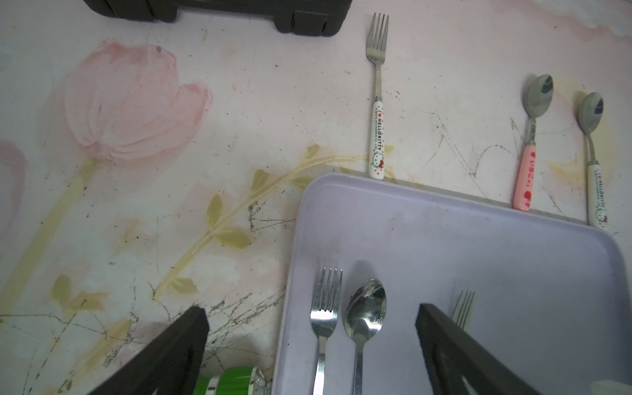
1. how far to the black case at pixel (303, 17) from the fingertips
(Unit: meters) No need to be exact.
0.24 m.
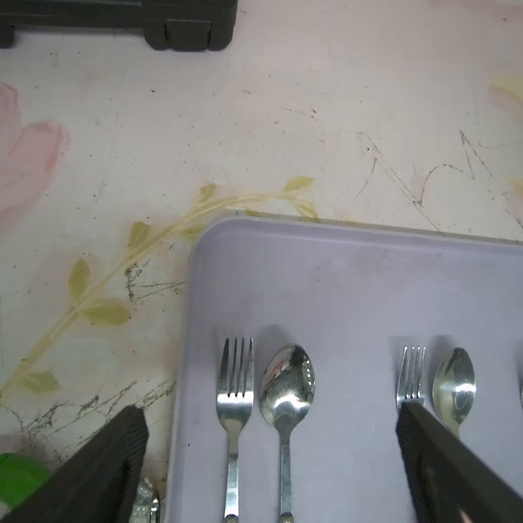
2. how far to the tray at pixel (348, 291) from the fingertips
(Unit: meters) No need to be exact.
0.15 m.
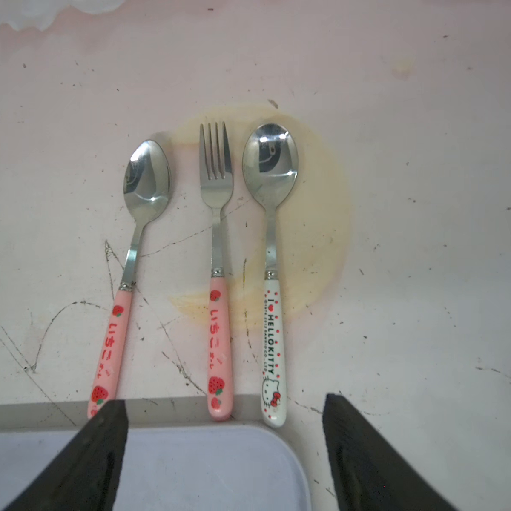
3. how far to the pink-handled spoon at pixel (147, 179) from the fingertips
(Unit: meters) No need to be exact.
0.15 m.
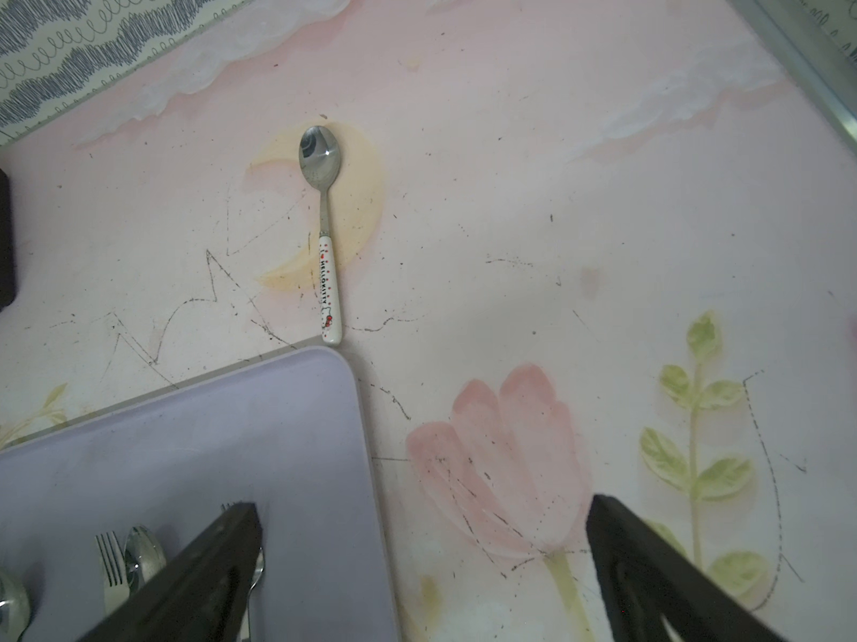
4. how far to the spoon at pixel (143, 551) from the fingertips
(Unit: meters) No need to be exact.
0.26 m.
